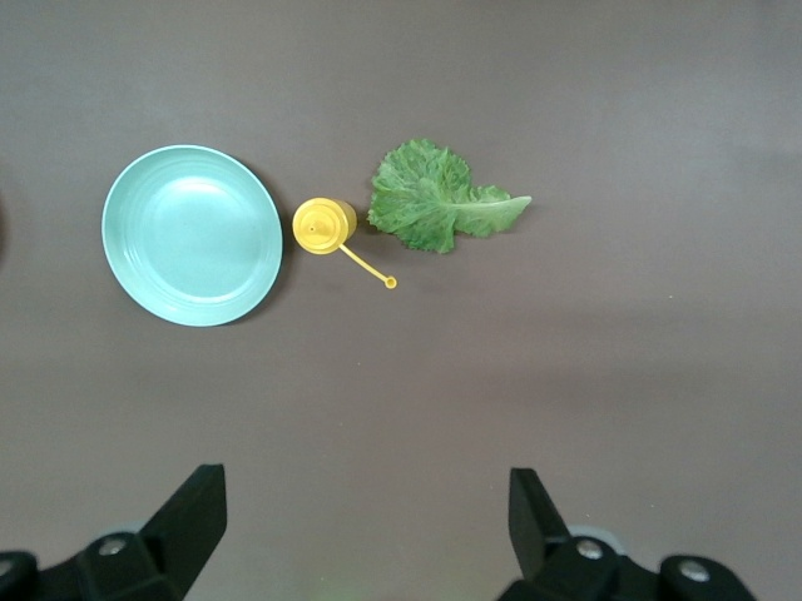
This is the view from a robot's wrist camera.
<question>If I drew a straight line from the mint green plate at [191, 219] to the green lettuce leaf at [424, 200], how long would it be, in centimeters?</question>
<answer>26.3 cm</answer>
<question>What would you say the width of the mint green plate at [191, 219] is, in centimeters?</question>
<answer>19.6 cm</answer>
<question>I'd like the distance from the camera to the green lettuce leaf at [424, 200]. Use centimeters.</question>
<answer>53.2 cm</answer>
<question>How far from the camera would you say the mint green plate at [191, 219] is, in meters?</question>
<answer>0.545 m</answer>
